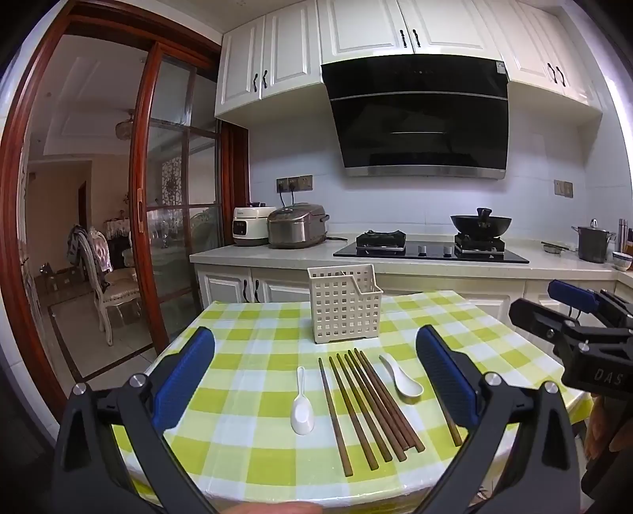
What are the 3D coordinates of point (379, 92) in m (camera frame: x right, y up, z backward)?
(0.295, 0.782, -0.915)

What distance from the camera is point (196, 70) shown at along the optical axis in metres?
1.115

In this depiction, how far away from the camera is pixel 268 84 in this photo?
105.4cm

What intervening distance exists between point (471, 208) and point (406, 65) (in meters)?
0.823

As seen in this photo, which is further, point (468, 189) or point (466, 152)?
point (468, 189)

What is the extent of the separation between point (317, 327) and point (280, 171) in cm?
129.6

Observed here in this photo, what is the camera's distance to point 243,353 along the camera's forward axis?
0.456m

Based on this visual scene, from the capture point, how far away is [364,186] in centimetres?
134.6

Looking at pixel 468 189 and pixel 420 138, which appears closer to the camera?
pixel 420 138

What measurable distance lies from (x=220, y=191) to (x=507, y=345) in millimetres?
1707

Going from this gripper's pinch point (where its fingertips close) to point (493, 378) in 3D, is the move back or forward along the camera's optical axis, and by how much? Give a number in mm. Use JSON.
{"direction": "back", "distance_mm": 66}

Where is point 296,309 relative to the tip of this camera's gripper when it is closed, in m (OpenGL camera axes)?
(-0.055, -0.104, -0.546)

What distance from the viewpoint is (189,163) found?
1.284 m

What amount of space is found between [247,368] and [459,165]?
1253 mm

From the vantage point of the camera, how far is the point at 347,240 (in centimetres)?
136.3

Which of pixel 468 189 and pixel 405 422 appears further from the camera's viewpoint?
pixel 468 189

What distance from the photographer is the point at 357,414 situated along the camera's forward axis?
28.8cm

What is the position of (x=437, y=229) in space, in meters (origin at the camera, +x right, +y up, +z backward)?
(0.678, 0.174, -1.236)

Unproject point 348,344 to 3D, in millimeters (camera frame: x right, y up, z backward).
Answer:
(68, -174, -480)

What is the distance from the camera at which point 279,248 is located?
1.205 metres

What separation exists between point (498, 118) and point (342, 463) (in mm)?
1356

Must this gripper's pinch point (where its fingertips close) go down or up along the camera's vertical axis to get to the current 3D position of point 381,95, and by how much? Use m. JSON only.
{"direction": "up", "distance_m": 0.805}

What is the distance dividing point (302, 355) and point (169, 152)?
4.353ft

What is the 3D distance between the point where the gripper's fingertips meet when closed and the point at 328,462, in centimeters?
21.6

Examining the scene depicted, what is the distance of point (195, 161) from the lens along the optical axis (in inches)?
52.07

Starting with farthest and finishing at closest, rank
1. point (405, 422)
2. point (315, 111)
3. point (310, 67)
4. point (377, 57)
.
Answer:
point (315, 111)
point (310, 67)
point (377, 57)
point (405, 422)

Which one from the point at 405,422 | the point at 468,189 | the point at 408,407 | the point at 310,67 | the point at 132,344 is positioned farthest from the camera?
the point at 132,344
